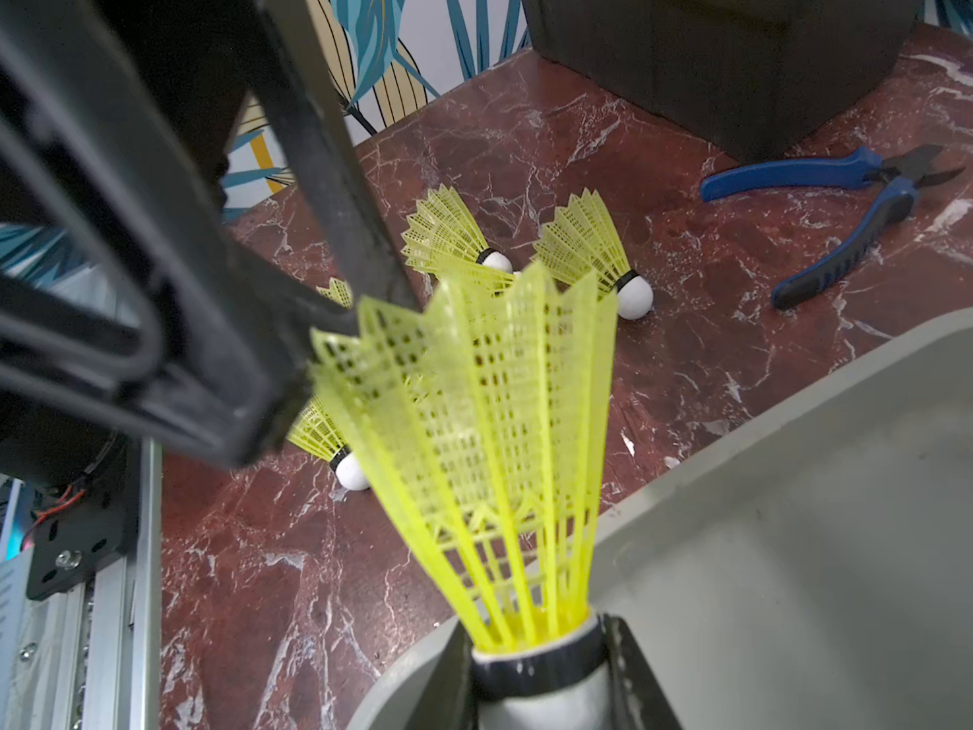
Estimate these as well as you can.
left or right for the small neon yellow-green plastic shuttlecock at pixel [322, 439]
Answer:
Left.
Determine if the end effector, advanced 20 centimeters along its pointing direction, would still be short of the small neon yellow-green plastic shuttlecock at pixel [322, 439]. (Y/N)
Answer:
N.
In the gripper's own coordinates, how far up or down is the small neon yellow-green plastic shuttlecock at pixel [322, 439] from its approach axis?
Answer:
6.3 centimeters down.
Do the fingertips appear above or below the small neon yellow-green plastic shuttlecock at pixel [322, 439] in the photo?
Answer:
Below.
